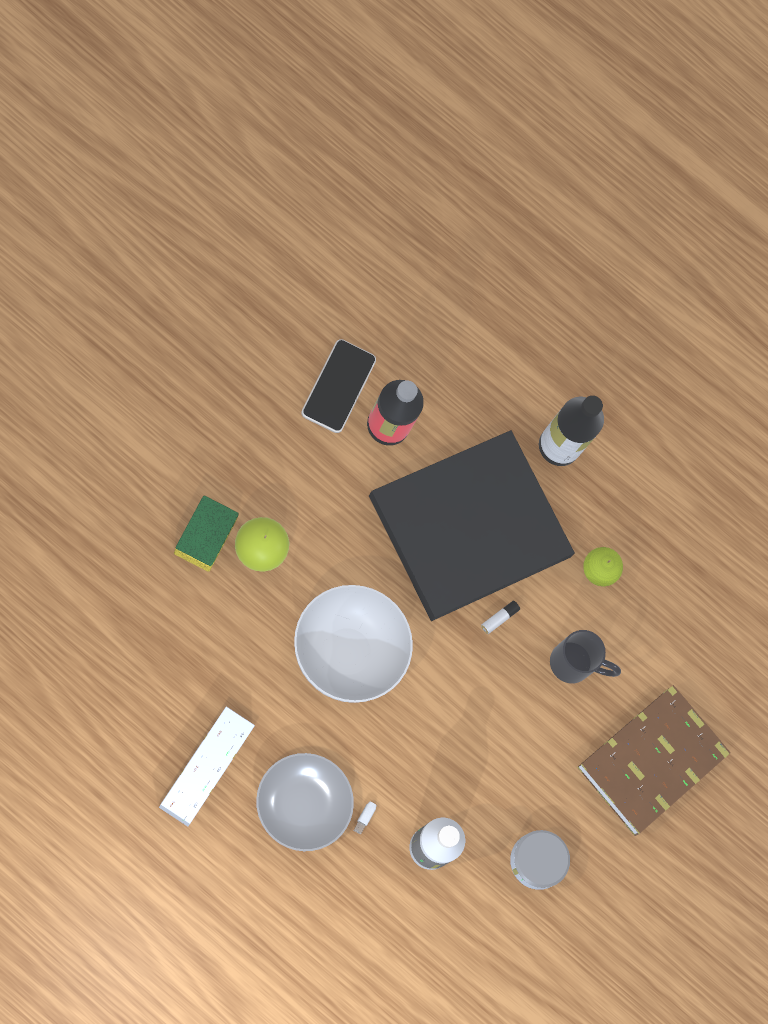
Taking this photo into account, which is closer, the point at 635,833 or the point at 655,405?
the point at 635,833

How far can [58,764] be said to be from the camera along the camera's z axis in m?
3.038

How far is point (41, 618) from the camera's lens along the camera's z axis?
3093mm

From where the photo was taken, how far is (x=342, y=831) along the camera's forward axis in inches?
120.04

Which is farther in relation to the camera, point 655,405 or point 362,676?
point 655,405

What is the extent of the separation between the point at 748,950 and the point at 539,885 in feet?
1.125

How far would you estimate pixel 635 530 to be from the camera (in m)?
3.292

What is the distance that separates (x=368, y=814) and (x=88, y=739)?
0.427m

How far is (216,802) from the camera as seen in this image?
3.062m

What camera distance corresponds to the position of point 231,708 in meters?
3.104

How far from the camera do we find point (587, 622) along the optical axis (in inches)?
127.43

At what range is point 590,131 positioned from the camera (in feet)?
11.396

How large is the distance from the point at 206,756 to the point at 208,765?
0.014 metres

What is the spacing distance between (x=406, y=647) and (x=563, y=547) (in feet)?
0.997

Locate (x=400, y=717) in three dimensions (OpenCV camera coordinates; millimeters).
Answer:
(25, 310, 3145)

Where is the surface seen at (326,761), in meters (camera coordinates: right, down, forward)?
(-0.085, 0.368, 3.074)

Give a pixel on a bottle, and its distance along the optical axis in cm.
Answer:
[437, 843], 298.0 cm

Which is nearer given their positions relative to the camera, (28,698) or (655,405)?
(28,698)
